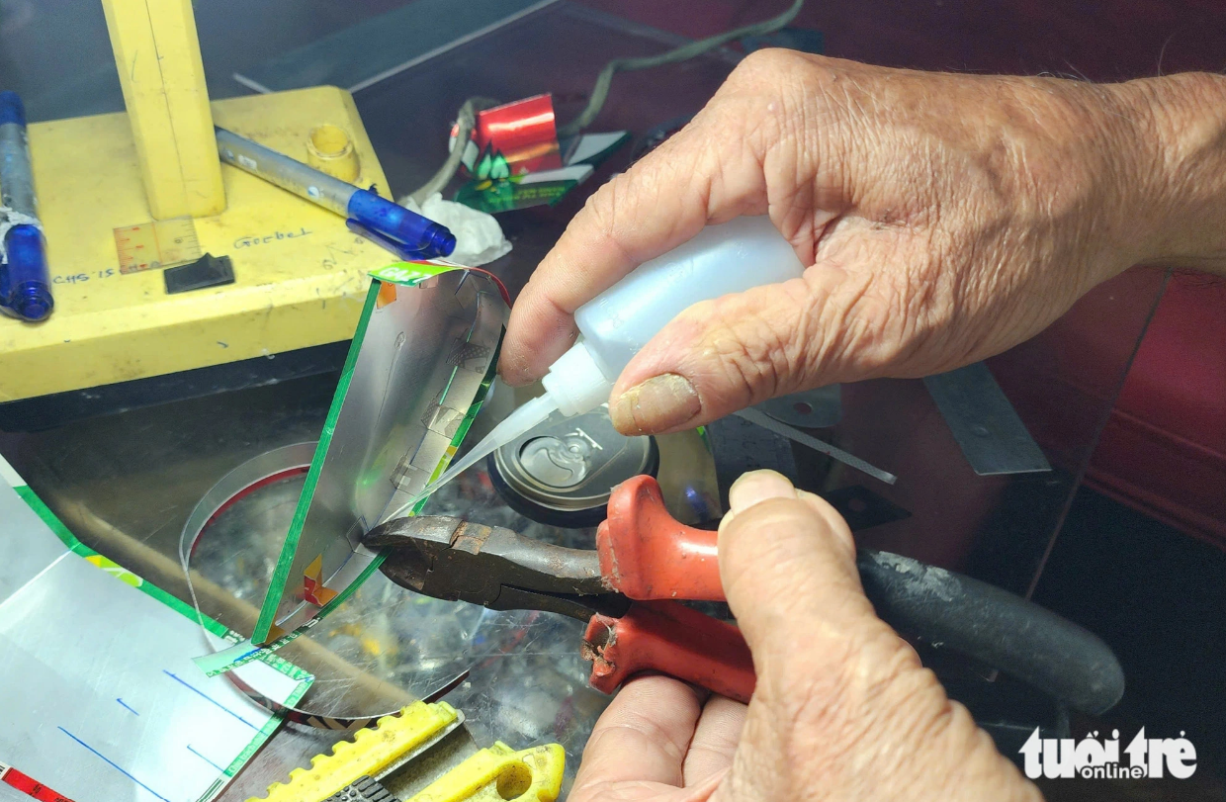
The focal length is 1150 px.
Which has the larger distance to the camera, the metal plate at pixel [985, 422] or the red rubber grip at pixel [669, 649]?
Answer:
the metal plate
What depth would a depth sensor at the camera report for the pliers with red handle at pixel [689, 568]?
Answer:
32.4 cm
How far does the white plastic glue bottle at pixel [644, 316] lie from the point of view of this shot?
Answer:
33.1 cm
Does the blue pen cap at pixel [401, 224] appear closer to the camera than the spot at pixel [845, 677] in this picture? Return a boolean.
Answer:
false
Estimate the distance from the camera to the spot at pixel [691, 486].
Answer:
42.6 cm
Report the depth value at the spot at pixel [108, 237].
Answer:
40.3 cm
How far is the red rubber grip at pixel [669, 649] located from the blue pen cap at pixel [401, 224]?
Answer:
17.9 cm
